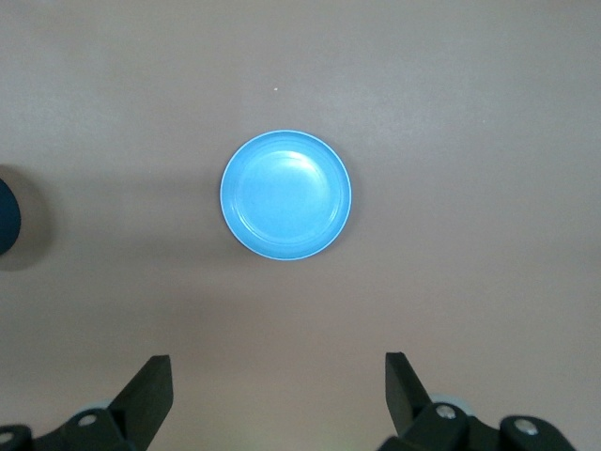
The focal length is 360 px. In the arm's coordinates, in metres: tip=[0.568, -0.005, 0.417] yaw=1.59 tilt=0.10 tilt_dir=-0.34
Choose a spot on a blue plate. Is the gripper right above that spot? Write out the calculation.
Blue plate: at (285, 182)
Spot straight below the gripper: (302, 210)
Error right in the picture: about -0.026 m
Error up in the picture: about 0.043 m
Picture right, in the arm's axes = (cos(yaw), sin(yaw)) = (cos(1.59), sin(1.59)) = (-0.019, 1.000)
Picture up, in the arm's axes = (-sin(yaw), cos(yaw)) = (-1.000, -0.019)
Move = error right * picture right + error up * picture up = -0.026 * (-0.019, 1.000) + 0.043 * (-1.000, -0.019) = (-0.043, -0.027) m
Goal = tip + move = (0.568, -0.005) + (-0.043, -0.027) = (0.525, -0.032) m
Distance to move = sqrt((-0.043)^2 + (-0.027)^2) = 0.051 m
Lined up (within 0.02 m)? 0.051 >= 0.02, so no
